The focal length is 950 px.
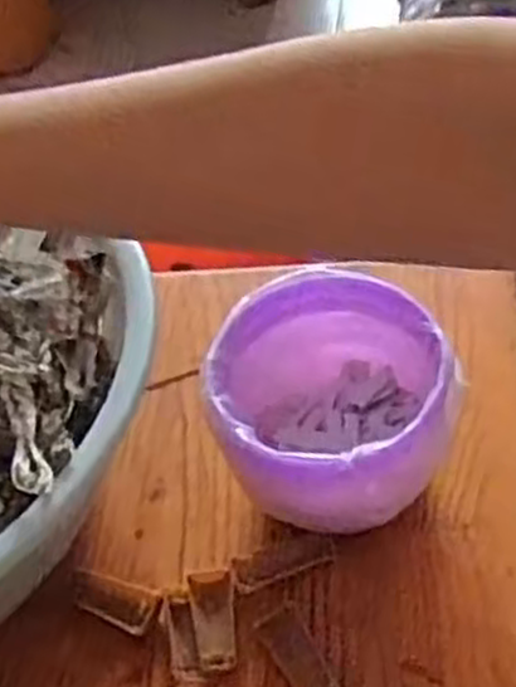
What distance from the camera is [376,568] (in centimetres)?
44.9

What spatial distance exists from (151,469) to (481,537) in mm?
175

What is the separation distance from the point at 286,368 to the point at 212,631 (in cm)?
13.7

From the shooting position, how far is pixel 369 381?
1.569 ft

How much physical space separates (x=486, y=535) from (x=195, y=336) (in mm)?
201

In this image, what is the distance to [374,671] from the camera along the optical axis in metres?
0.412

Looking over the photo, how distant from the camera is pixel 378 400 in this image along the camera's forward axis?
47.1cm

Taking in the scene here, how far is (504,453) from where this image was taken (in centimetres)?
47.7

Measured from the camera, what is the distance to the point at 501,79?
26.2 centimetres

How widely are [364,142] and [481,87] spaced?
36mm

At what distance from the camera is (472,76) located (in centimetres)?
26.5

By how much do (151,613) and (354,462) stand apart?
5.10 inches

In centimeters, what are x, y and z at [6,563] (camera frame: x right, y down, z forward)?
(-9.1, 8.0, 34.8)

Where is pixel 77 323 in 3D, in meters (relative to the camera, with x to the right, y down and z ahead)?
(-0.081, -0.008, 0.441)

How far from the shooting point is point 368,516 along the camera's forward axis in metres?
0.420

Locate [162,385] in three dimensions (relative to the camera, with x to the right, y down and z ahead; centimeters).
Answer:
(-5.2, 2.5, 53.7)

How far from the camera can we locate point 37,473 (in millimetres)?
355
